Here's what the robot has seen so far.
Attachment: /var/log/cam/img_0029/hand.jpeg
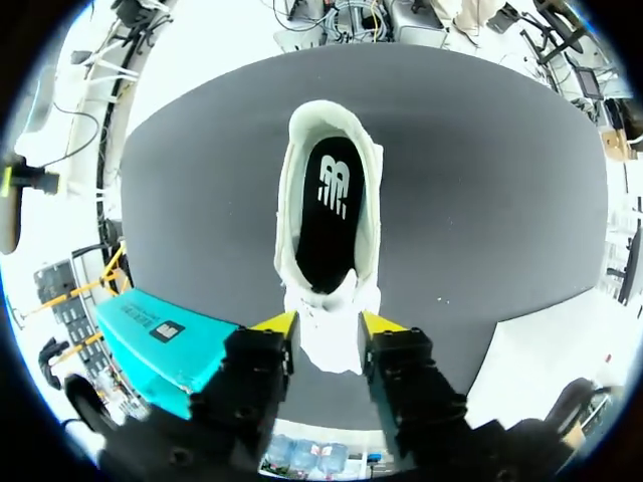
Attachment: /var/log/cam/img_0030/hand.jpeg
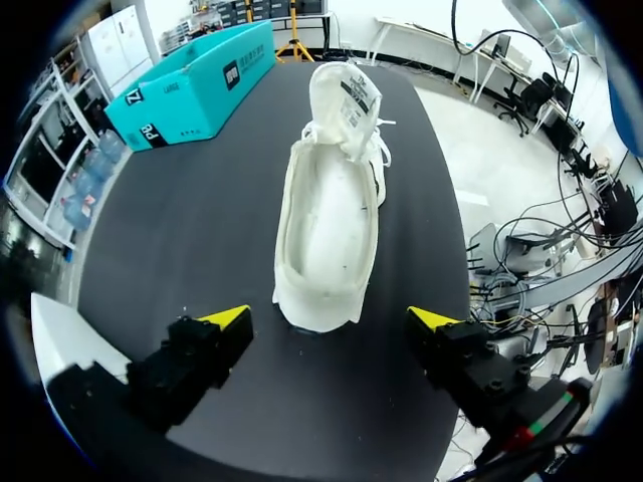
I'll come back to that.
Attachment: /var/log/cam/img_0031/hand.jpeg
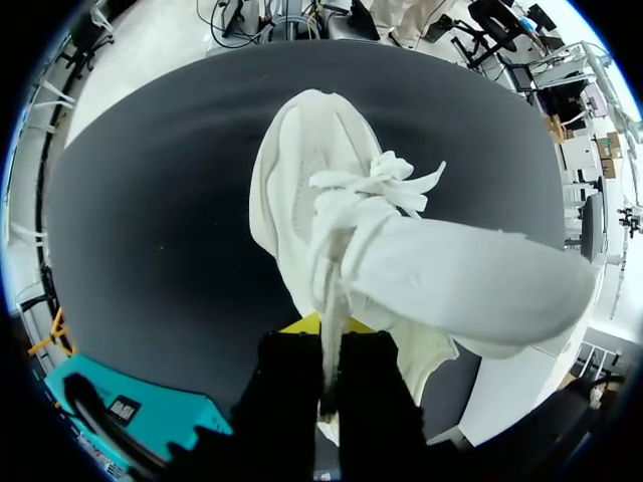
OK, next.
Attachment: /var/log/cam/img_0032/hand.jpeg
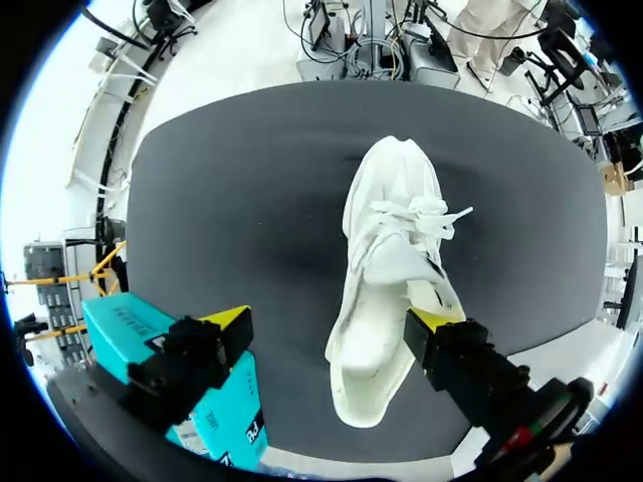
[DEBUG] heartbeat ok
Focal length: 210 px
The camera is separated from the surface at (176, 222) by 29.5 centimetres.
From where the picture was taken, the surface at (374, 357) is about 16.8 centimetres away.
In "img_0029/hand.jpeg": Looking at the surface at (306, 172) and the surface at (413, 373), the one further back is the surface at (306, 172).
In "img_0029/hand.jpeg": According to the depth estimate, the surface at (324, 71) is 21.7 centimetres from the camera.
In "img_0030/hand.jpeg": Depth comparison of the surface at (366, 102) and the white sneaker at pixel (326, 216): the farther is the white sneaker at pixel (326, 216).
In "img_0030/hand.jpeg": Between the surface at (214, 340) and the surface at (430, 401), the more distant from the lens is the surface at (430, 401).
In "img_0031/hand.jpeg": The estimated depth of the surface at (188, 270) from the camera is 16.9 centimetres.
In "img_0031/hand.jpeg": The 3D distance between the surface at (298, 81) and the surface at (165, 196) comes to 17.9 centimetres.
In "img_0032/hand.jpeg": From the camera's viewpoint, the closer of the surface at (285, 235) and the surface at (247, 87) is the surface at (285, 235).
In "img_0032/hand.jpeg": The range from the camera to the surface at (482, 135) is 21.9 centimetres.
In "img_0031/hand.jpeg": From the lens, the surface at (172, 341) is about 16.7 centimetres away.
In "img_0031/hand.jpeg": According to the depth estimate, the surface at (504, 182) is 22.3 centimetres from the camera.
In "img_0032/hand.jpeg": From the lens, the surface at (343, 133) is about 25.0 centimetres away.
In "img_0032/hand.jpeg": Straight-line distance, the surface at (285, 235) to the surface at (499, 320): 32.6 centimetres.
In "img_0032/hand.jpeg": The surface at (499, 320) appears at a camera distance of 21.0 centimetres.
